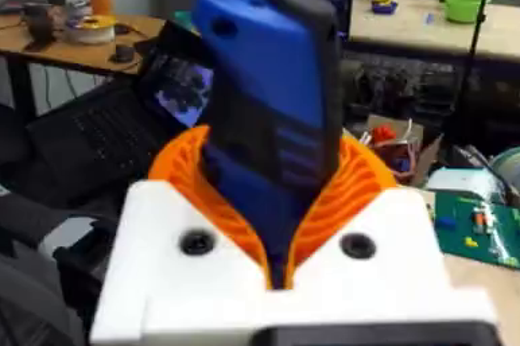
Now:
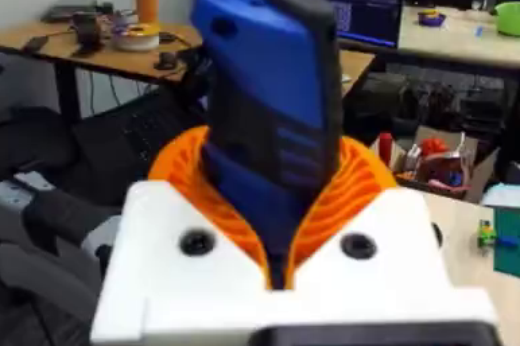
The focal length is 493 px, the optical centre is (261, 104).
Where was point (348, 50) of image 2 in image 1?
hidden
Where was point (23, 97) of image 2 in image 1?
out of view
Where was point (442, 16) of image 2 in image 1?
[394, 4]
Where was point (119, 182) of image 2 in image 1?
[76, 180]
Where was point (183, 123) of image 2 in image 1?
[140, 118]
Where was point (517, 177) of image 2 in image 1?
[459, 160]
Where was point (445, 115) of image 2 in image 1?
[399, 99]
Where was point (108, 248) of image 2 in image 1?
[65, 251]
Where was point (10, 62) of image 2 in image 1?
out of view
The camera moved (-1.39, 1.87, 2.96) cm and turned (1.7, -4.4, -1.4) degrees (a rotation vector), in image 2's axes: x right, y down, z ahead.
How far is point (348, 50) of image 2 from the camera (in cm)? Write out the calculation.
In image 1: hidden, so can't triangulate
Depth by eye ~ 203.8 cm
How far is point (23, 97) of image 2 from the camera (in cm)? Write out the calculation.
In image 1: out of view, so can't triangulate
Depth by eye ~ 259.6 cm
